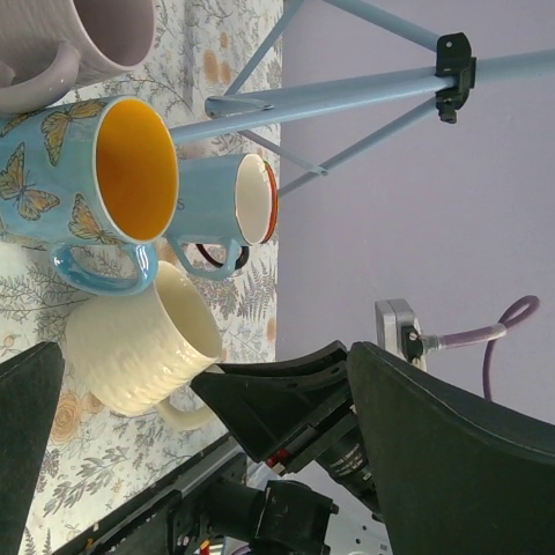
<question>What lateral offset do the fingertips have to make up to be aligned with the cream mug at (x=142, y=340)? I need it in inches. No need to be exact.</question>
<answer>Best guess: 2 in left.</answer>
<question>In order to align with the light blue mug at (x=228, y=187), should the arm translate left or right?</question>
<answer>Pretty sure it's right.</answer>
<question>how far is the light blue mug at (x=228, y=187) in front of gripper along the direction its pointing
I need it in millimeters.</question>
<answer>248 mm along the approach axis.</answer>
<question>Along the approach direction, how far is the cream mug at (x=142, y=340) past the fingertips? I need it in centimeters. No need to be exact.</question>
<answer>Still 11 cm.</answer>
